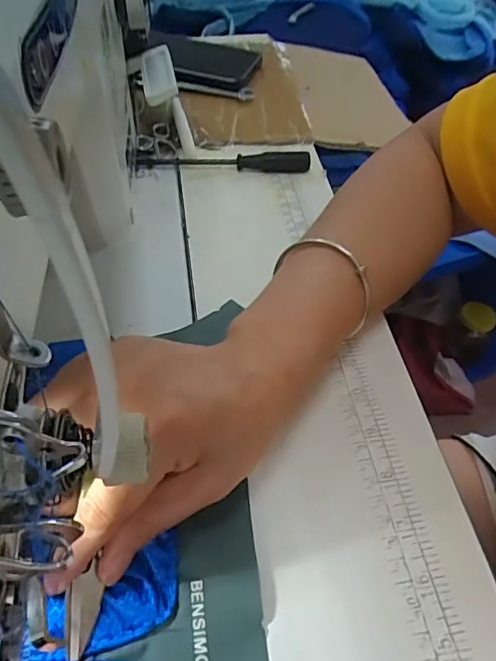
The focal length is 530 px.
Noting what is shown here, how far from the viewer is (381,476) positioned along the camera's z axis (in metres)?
0.27

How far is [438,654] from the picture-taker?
0.724 ft

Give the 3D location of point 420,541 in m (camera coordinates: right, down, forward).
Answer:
(0.082, 0.100, 0.251)

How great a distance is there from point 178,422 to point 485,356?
3.649ft

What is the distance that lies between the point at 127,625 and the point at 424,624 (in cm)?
12.7

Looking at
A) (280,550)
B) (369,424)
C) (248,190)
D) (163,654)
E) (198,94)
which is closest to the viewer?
(163,654)

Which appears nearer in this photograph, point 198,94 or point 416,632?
point 416,632

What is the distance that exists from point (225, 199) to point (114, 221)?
105 millimetres

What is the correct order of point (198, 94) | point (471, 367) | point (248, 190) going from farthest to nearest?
point (471, 367) > point (198, 94) > point (248, 190)

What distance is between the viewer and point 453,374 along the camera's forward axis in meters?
1.11

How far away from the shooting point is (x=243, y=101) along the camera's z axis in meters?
0.51

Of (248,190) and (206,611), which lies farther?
(248,190)

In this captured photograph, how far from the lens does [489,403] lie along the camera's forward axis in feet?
3.81

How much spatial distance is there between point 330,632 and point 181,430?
11.0 cm

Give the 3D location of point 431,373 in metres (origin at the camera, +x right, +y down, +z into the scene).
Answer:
(0.394, 0.093, 1.135)

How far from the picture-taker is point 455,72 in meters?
0.91

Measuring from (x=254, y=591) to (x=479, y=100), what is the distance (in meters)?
0.30

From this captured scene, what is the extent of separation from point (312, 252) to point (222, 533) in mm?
157

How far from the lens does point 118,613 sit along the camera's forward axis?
0.22m

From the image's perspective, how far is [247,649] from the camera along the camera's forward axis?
0.725 ft

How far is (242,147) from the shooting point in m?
0.45

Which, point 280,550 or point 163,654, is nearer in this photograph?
point 163,654

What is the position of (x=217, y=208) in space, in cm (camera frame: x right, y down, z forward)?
(-2.5, -10.3, 44.7)
